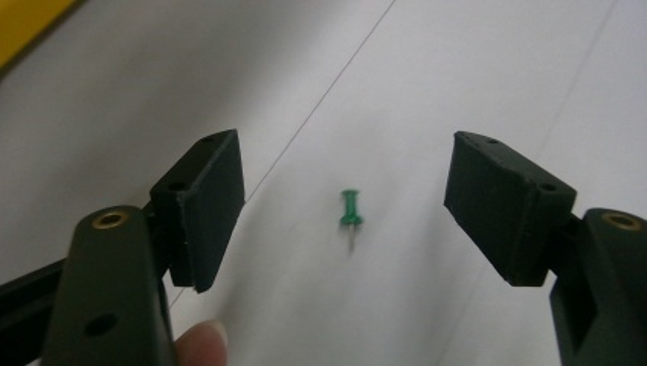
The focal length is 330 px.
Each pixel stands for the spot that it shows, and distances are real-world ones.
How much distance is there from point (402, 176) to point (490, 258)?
0.05 metres

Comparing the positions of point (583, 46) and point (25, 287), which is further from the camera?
point (583, 46)

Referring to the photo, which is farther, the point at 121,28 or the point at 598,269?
the point at 121,28

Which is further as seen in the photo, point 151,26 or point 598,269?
point 151,26

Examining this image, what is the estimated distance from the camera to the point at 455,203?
10.9cm

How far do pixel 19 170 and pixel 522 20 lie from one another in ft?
0.75

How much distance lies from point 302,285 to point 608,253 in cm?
8.9

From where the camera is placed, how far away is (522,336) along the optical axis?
0.12 metres

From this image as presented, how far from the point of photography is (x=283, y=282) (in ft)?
0.40

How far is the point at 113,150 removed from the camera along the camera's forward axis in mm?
128

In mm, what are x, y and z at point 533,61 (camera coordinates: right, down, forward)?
(99, -58, 155)

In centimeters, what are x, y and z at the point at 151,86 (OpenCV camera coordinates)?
(-7.1, -4.0, 13.6)

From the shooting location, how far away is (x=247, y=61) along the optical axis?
0.465 ft

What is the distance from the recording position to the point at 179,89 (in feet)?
0.45

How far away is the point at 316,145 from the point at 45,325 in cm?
9.8

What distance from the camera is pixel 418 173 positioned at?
0.14 m

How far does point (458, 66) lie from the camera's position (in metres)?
0.15

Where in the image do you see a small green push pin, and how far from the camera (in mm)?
(350, 218), 125 mm
